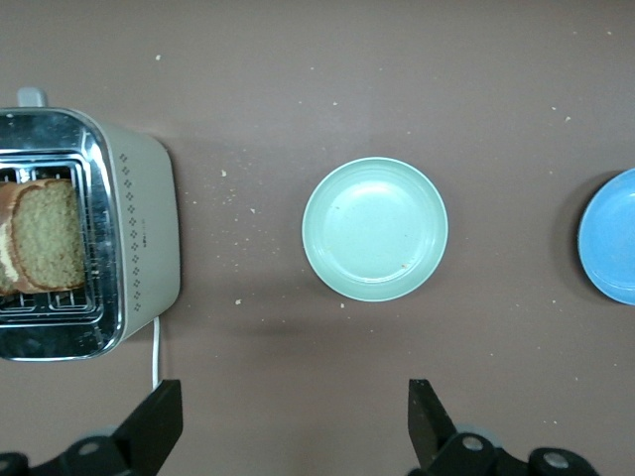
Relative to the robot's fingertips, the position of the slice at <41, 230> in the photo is higher.
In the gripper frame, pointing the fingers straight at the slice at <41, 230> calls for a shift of 9.6 inches to the left and 2.2 inches up.
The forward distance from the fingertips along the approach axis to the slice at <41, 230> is 7.4 inches.
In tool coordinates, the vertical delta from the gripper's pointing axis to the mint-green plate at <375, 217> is 2.5 inches up.
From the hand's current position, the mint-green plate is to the right.
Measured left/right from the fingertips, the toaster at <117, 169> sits 7.5 inches to the left.
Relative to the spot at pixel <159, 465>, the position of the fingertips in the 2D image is higher.
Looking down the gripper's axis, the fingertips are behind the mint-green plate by 15.1 inches.
